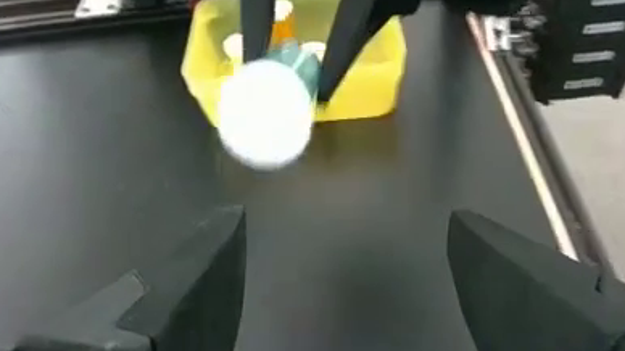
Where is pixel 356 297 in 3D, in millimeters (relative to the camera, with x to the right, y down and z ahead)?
(30, 82, 361)

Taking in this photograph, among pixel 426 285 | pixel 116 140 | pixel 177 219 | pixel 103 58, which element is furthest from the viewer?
pixel 103 58

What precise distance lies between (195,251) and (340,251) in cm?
30.5

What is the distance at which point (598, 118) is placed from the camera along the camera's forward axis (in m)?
1.47

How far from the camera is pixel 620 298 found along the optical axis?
69 millimetres

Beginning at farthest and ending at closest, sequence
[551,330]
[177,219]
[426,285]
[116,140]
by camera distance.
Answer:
1. [116,140]
2. [177,219]
3. [426,285]
4. [551,330]

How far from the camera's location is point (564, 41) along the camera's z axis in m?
0.61

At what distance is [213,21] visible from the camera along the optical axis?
495mm

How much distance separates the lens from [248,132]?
139 millimetres

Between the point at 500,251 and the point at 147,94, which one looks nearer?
the point at 500,251

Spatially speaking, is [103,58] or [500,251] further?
[103,58]

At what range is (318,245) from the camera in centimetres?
38.8

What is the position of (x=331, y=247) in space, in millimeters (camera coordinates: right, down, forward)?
(13, 52, 386)

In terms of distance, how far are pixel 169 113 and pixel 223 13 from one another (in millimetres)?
110

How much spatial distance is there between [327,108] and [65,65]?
30.7 centimetres

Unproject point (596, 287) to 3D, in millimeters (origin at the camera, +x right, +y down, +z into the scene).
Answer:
(38, 15, 72)

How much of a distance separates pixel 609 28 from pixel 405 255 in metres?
0.42

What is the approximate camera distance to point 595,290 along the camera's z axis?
71mm

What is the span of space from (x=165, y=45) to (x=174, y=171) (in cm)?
18.3

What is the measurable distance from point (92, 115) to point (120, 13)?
0.15 meters

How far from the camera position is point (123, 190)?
1.434ft

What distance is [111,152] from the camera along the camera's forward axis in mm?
467

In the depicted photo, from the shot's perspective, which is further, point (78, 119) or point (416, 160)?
point (78, 119)
